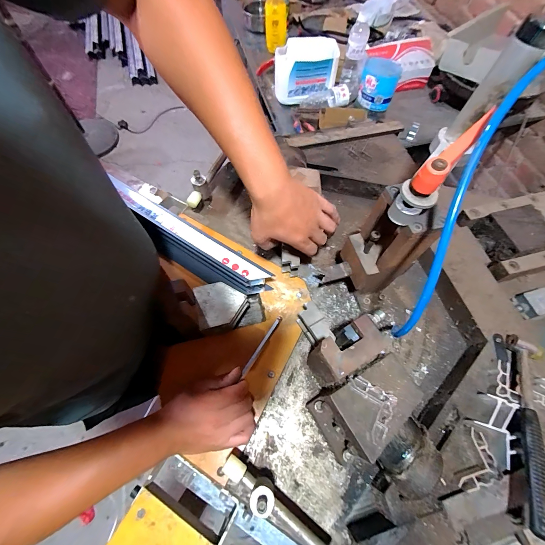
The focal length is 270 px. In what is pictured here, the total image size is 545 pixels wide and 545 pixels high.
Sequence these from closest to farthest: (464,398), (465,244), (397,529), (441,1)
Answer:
(397,529) → (464,398) → (465,244) → (441,1)

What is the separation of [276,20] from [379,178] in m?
1.02

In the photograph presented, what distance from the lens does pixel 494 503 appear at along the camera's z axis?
323 mm

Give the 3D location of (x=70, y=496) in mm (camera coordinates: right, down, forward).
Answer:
(-214, 236, 282)

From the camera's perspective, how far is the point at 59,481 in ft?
0.93

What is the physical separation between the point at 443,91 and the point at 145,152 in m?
2.11

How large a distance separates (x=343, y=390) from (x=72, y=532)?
146.2cm

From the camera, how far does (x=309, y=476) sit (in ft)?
1.24

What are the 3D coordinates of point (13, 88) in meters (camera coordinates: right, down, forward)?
(-0.171, -0.121, 0.176)

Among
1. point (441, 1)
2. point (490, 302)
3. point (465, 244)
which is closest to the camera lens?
point (490, 302)

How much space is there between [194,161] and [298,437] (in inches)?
84.41

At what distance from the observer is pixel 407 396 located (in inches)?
13.30

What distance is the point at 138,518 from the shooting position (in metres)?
0.35

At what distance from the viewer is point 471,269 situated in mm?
478

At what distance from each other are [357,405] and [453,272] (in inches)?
12.13

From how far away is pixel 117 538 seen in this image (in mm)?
339

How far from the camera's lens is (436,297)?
1.635ft

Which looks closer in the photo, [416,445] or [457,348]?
[416,445]

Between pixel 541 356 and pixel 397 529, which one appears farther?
pixel 541 356

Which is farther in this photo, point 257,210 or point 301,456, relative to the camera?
point 301,456

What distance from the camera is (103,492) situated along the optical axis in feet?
1.00

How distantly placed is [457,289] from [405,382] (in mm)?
219

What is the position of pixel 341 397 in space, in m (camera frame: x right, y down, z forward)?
(0.086, 0.157, 0.335)
